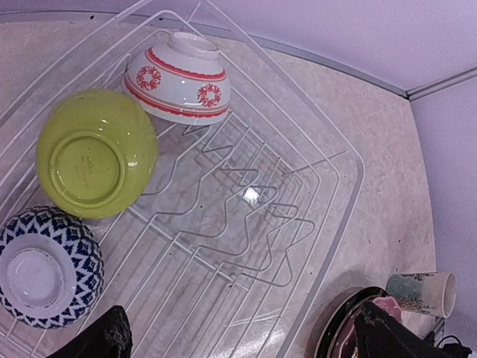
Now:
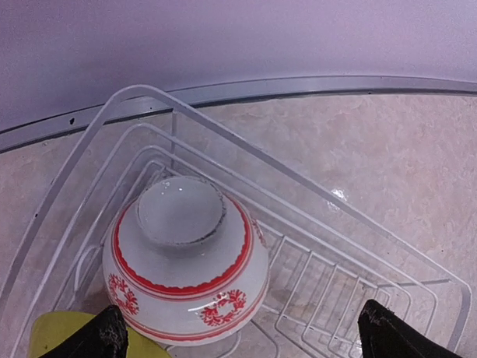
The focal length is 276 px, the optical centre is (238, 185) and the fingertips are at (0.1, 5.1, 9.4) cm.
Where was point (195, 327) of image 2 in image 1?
[192, 100]
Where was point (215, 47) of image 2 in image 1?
out of view
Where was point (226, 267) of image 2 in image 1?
[214, 72]
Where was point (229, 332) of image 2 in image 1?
[206, 121]
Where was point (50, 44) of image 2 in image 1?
out of view
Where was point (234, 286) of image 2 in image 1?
[217, 84]
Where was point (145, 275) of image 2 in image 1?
[170, 63]
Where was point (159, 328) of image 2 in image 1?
[168, 98]
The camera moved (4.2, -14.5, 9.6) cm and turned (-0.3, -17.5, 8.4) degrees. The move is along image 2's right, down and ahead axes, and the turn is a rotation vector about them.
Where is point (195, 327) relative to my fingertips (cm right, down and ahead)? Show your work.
Same point in image 1: (192, 100)
Lens distortion: too large to triangulate
Estimated depth: about 12.9 cm
Right of the camera: about -2.2 cm
Down from the camera: about 7.4 cm
From the fingertips = (right, down, depth) - fingertips = (-2.2, 7.4, 12.9) - (0.1, 5.1, 9.4) = (-2.3, 2.3, 3.5) cm
If I closed now, would that point be between the fingertips? no
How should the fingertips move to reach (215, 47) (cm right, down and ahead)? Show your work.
Same point in image 1: out of view, so can't triangulate
Estimated depth: about 23.0 cm
Right of the camera: about -2.1 cm
Down from the camera: about -12.5 cm
From the fingertips = (right, down, depth) - fingertips = (-2.1, -12.5, 23.0) - (0.1, 5.1, 9.4) = (-2.2, -17.6, 13.6) cm
If I closed now, would that point be between the fingertips? no
